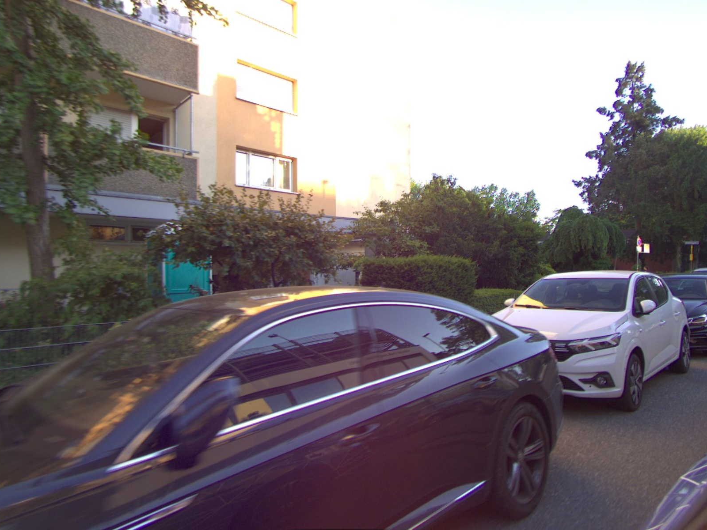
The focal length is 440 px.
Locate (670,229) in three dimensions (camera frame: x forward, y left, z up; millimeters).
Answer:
(35245, -24923, 2670)

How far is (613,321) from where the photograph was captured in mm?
4817

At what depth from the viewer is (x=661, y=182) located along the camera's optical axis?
37.3 meters

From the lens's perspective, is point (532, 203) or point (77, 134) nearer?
point (77, 134)

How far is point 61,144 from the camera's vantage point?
18.4 feet

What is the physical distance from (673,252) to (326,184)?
36.1m

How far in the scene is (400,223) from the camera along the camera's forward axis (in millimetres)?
12620

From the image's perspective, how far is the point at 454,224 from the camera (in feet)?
42.6

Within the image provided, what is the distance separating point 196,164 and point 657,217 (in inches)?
1529

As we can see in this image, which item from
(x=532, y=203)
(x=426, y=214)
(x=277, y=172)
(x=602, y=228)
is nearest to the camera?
(x=426, y=214)

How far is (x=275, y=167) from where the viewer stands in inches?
609

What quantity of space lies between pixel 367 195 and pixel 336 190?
173 cm

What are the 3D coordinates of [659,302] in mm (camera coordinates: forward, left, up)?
(5970, -4066, -476)

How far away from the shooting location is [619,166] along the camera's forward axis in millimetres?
39699

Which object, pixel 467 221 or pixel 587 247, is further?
pixel 587 247

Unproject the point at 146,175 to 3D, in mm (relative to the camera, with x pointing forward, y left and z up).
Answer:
(9921, 4769, 1982)

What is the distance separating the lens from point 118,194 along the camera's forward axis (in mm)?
9378

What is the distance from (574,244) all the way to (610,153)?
10.7m

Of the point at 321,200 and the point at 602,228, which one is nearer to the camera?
the point at 321,200

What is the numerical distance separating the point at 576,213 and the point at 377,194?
2658 centimetres

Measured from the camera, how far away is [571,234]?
36.2 meters

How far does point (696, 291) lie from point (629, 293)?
14.6 feet

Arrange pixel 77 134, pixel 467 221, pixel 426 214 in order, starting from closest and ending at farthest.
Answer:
pixel 77 134, pixel 426 214, pixel 467 221
